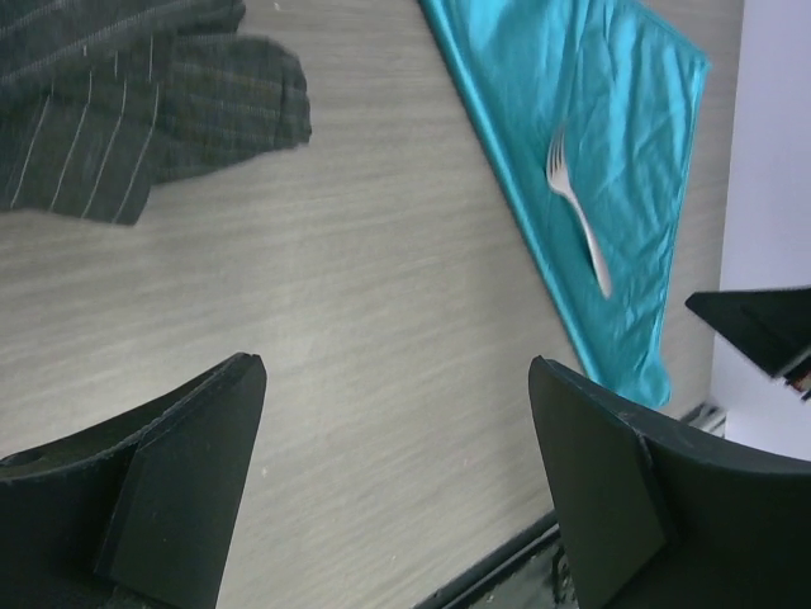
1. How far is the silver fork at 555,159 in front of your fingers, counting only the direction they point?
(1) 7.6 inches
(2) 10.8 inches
(2) 10.8 inches
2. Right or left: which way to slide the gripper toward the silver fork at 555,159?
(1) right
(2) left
(1) right
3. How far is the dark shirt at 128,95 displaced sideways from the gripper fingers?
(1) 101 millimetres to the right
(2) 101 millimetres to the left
(2) 101 millimetres to the left
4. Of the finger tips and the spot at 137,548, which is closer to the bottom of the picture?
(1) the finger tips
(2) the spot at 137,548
(2) the spot at 137,548
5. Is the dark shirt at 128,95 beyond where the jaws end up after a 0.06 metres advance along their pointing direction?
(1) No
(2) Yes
(2) Yes
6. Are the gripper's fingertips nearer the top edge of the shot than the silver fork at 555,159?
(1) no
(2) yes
(1) no
